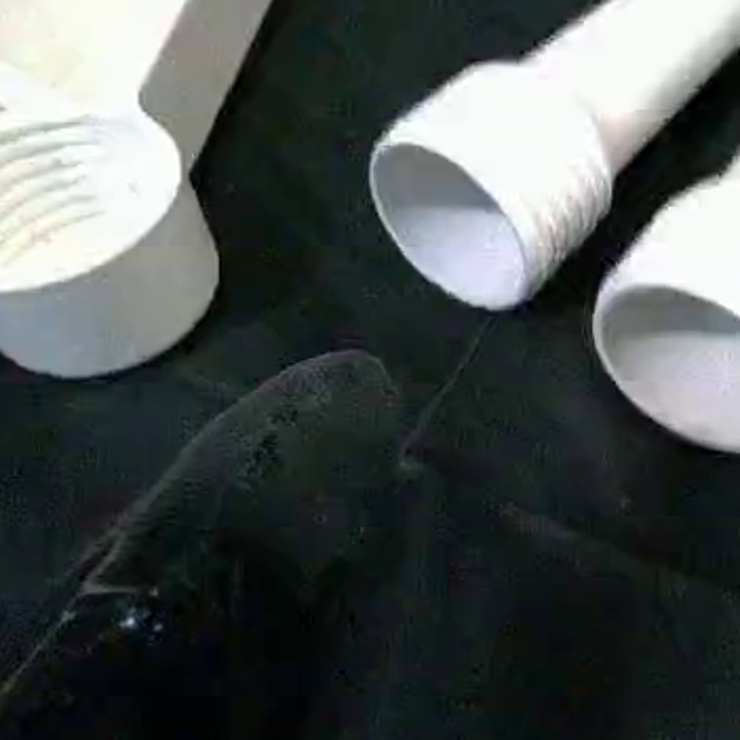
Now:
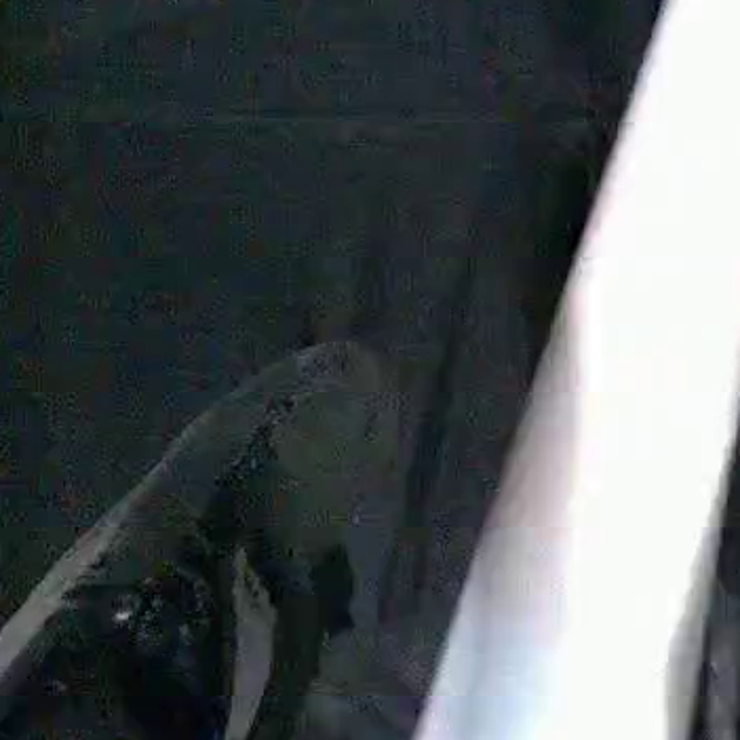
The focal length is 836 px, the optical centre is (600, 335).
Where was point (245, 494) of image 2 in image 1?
on the gripper
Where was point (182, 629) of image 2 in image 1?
on the gripper
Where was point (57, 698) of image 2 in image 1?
on the gripper
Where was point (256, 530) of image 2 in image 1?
on the gripper
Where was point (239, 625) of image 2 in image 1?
on the gripper
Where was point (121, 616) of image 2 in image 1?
on the gripper
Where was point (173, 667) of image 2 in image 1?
on the gripper
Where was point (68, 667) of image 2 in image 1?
on the gripper
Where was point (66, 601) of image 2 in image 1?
on the gripper
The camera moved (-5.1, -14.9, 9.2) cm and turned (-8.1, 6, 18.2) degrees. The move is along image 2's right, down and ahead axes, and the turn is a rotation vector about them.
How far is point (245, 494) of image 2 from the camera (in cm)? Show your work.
Match in image 1: it moves with the camera, so can't triangulate
Depth ≈ 7.2 cm
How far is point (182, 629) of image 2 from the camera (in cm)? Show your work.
Match in image 1: it moves with the camera, so can't triangulate
Depth ≈ 6.2 cm
